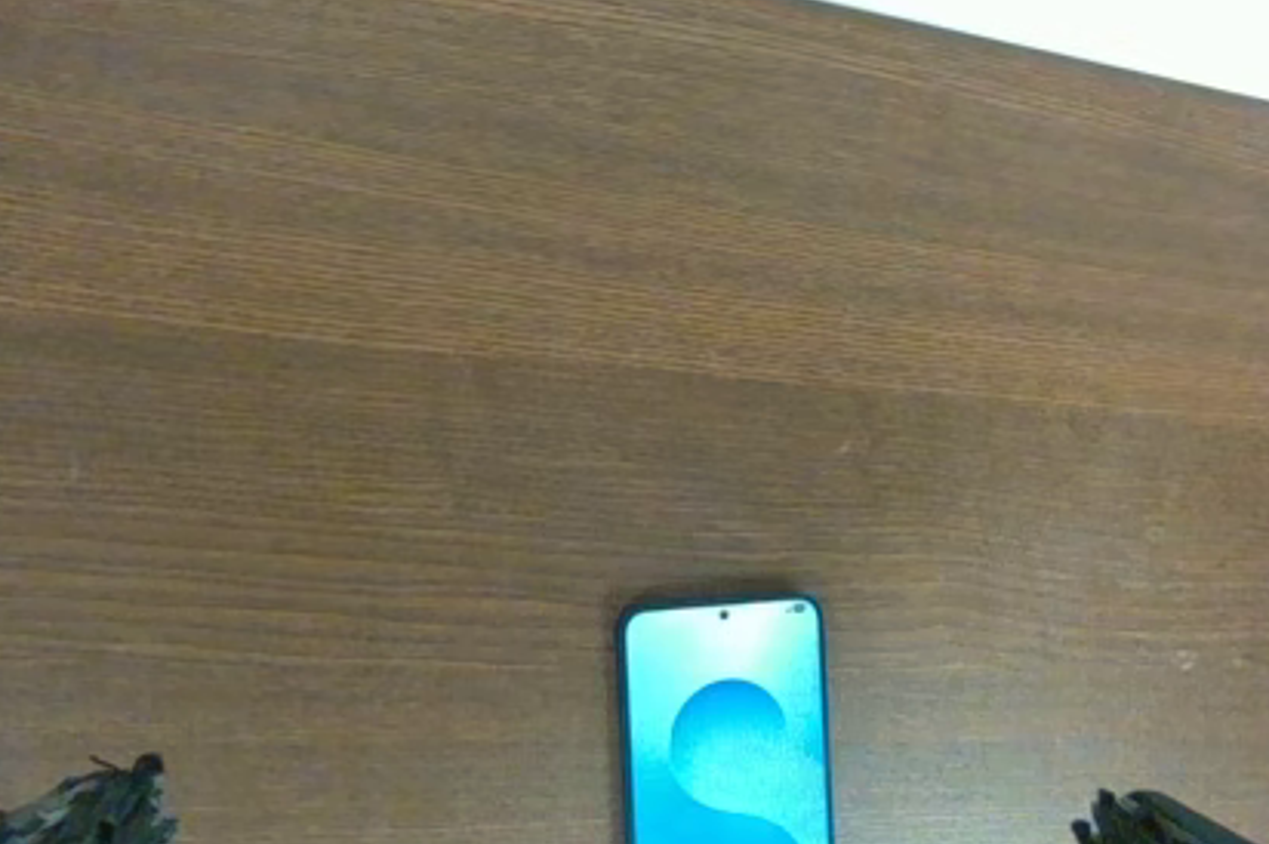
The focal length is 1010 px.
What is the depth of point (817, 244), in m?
0.379
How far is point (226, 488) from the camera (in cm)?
31.5
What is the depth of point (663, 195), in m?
0.361
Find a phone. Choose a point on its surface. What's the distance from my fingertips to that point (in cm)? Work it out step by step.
Where the fingertips would meet: at (635, 837), depth ≈ 9.5 cm
Phone: at (722, 663), depth ≈ 34.9 cm
Forward = object depth − fingertip depth = 34.9 − 9.5 = 25.4 cm
Right of the fingertips ≈ 2.8 cm
Down from the fingertips ≈ 2.9 cm
Straight-line distance = √(forward² + right² + down²) = √(25.4² + 2.8² + 2.9²) = 25.7 cm
